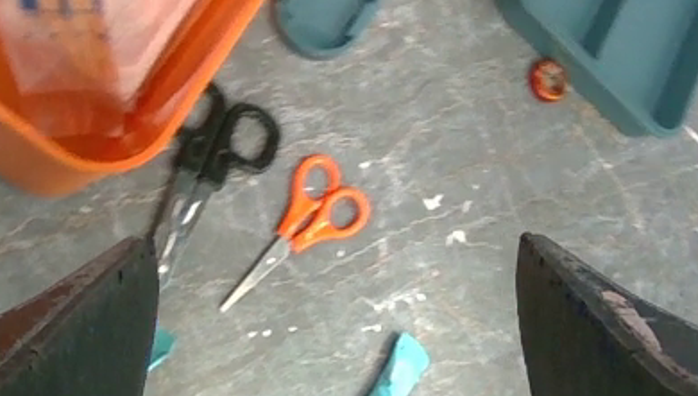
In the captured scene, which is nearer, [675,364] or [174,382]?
[675,364]

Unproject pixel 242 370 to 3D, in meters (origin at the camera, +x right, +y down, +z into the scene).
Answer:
(-0.050, 0.080, 0.366)

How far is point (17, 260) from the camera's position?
32.4cm

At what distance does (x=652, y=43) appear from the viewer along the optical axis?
1.724 feet

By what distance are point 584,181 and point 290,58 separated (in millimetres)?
207

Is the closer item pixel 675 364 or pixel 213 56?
pixel 675 364

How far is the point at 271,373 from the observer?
1.224ft

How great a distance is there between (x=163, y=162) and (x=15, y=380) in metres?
0.279

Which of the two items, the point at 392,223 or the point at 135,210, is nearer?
the point at 135,210

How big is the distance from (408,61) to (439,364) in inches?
6.51

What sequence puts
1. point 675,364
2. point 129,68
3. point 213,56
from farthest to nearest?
1. point 129,68
2. point 213,56
3. point 675,364

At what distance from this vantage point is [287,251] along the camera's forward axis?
1.249 ft

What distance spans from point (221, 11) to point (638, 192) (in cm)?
31.5

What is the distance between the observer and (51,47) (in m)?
0.294

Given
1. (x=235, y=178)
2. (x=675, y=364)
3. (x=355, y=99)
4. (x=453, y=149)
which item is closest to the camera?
(x=675, y=364)

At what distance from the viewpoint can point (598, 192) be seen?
0.489 meters

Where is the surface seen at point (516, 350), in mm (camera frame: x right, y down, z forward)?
(95, 86, 445)

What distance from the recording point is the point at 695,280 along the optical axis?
0.524 meters

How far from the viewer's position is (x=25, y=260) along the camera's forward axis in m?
0.326

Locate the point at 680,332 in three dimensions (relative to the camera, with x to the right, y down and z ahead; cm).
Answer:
(4.1, 1.6, 9.6)

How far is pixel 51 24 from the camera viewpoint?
0.965ft

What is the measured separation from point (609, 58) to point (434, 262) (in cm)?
19.4

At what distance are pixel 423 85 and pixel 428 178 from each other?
5.3cm
